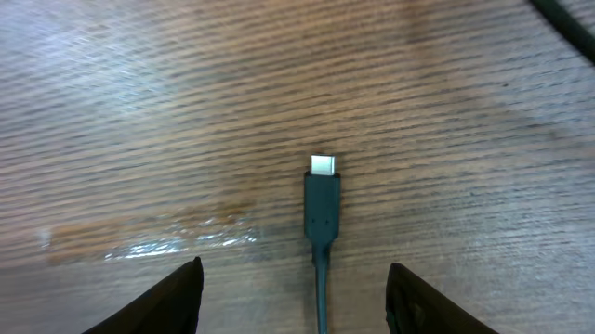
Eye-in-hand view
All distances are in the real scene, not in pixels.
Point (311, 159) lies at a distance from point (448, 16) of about 6 centimetres.
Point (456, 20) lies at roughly 9 centimetres from the camera.
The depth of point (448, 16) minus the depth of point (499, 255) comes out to -2 centimetres.
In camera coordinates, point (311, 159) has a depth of 10 centimetres.
